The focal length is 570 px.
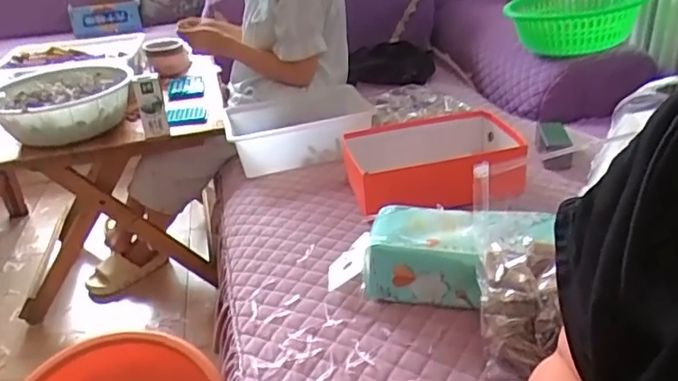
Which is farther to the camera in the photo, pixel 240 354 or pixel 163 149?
pixel 163 149

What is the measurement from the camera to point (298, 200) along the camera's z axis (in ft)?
3.60

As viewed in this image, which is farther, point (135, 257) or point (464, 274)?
point (135, 257)

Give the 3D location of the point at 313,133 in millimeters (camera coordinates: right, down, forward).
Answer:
(-56, -121, 1216)

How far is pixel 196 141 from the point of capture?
132.0cm

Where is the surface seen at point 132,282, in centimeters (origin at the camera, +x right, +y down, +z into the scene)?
(-59.5, 26.6, 161.6)

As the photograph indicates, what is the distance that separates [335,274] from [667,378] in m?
0.63

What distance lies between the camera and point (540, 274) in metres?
0.70

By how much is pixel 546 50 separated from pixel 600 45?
0.13m

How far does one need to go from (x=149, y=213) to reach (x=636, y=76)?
4.496 feet

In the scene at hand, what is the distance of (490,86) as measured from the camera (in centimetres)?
172.3

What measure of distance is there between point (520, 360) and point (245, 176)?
766mm

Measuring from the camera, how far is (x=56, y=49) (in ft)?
5.09

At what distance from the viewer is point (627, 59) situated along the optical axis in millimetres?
1514

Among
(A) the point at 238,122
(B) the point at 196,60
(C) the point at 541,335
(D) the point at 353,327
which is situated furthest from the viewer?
(B) the point at 196,60

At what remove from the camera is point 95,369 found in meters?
0.84

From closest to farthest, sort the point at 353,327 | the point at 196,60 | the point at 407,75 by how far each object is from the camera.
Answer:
the point at 353,327, the point at 196,60, the point at 407,75

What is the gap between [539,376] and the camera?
418mm

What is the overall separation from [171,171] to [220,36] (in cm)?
38.4

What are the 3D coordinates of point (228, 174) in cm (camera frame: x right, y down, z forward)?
(-26.4, -3.8, 134.9)

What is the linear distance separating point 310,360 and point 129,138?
770mm

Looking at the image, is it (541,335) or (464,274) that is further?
(464,274)

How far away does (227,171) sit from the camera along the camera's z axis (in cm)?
136.2
